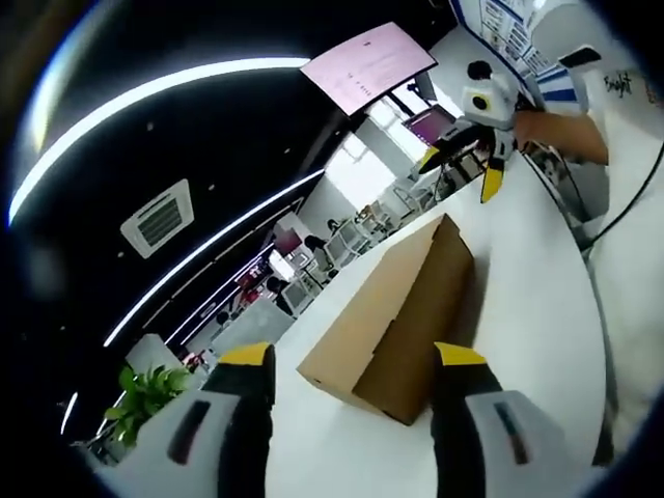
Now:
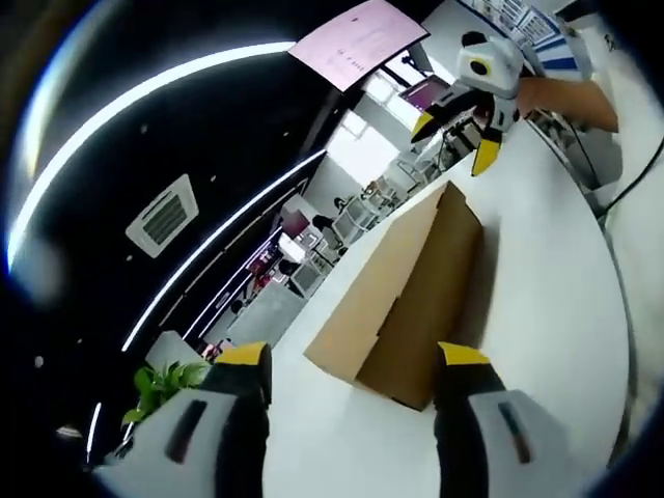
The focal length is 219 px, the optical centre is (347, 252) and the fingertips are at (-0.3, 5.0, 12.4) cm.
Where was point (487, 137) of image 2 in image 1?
[491, 166]
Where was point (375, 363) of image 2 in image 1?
[372, 375]
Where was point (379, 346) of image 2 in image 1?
[374, 363]
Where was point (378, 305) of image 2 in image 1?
[374, 325]
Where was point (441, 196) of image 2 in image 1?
[437, 228]
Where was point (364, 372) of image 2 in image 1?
[360, 386]
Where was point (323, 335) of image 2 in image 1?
[317, 351]
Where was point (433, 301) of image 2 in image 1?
[424, 325]
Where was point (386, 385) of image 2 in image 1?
[378, 398]
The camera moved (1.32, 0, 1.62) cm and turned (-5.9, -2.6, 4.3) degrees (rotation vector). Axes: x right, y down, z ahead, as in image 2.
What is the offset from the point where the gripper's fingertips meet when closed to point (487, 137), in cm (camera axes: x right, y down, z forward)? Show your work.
Match in image 1: (491, 166)
Lens distortion: too large to triangulate
Estimated depth ≈ 18.9 cm
Right of the camera ≈ 16.1 cm
Down from the camera ≈ -13.2 cm
From the fingertips = (right, down, depth) - fingertips = (16.1, -13.2, 18.9) - (-0.3, 5.0, 12.4) = (16.4, -18.2, 6.5) cm
Between the fingers? no
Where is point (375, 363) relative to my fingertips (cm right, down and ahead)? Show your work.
Match in image 1: (372, 375)
Lens distortion: too large to triangulate
Estimated depth ≈ 15.7 cm
Right of the camera ≈ 2.2 cm
Down from the camera ≈ 8.8 cm
From the fingertips = (right, down, depth) - fingertips = (2.2, 8.8, 15.7) - (-0.3, 5.0, 12.4) = (2.5, 3.8, 3.3) cm
Between the fingers? no
